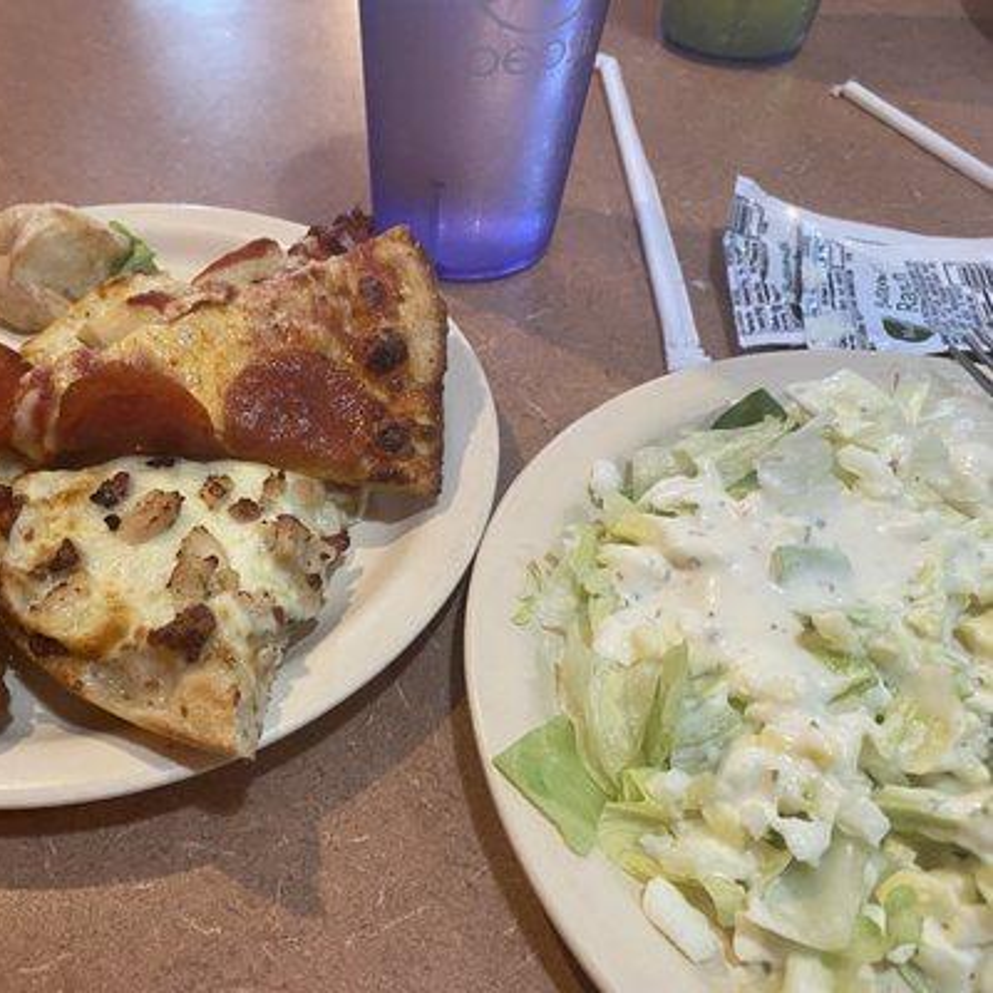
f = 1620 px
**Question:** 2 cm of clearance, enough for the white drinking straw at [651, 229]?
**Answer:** yes

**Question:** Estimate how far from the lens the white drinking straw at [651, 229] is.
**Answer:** 59.9 cm

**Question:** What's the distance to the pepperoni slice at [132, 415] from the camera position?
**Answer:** 45.2 cm

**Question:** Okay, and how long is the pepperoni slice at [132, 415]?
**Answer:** 4.2 cm

